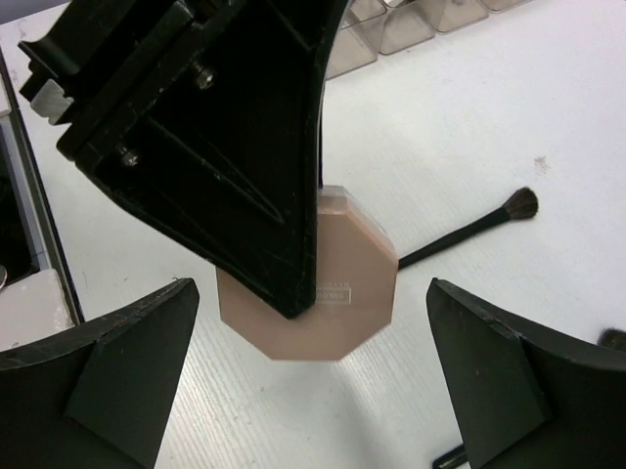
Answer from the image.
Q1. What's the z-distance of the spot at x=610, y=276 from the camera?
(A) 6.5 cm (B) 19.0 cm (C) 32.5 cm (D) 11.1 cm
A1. C

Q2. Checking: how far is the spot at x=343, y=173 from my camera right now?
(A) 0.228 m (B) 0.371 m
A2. B

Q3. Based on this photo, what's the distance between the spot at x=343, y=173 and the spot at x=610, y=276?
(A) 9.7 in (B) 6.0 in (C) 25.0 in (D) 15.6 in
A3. A

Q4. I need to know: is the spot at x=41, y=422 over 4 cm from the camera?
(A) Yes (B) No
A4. A

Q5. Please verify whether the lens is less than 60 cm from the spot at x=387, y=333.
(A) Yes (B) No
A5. A

